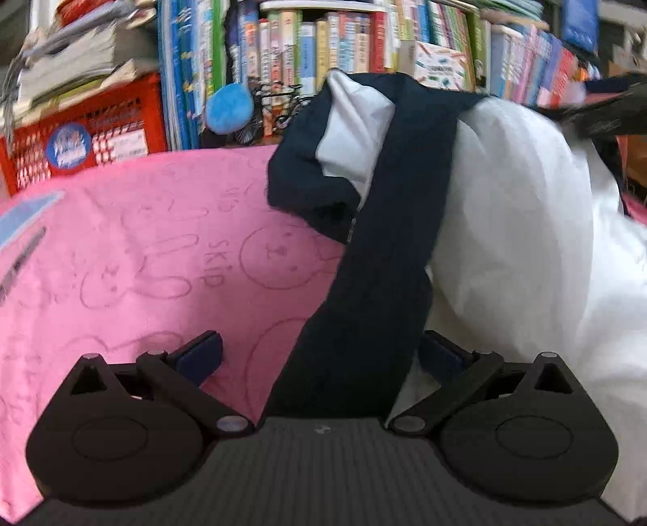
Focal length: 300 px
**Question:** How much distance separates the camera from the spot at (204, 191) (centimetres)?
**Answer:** 29 cm

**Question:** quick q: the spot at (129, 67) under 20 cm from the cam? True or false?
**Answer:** False

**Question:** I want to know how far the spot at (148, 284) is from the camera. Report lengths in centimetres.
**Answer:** 18 cm

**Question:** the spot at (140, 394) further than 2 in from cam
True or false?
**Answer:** True

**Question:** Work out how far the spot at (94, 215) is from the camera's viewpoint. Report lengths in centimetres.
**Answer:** 26 cm

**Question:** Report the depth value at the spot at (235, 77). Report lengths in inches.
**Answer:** 15 in

